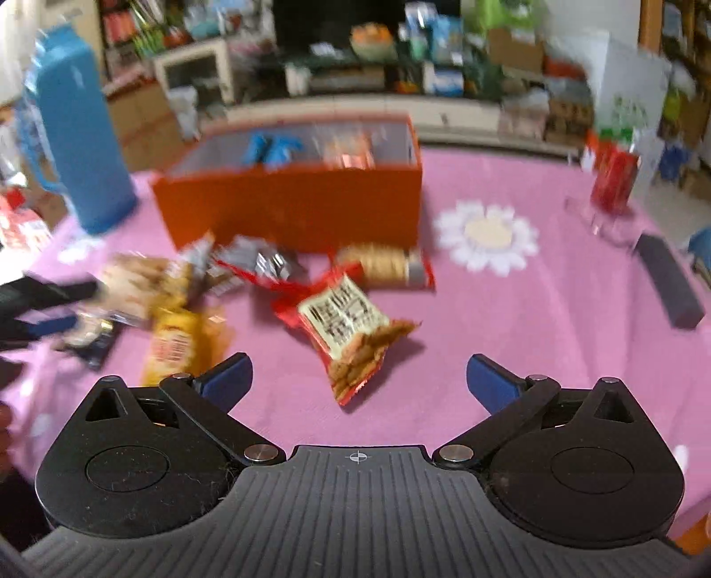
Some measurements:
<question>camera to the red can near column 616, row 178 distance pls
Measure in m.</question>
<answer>The red can near column 616, row 178 sits about 0.373 meters away.</answer>
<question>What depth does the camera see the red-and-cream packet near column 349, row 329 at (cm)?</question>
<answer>Maybe 24.2 centimeters.</answer>
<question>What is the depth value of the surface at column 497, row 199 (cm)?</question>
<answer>43.3 centimeters, roughly.</answer>
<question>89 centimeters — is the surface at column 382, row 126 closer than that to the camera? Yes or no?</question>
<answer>Yes.</answer>
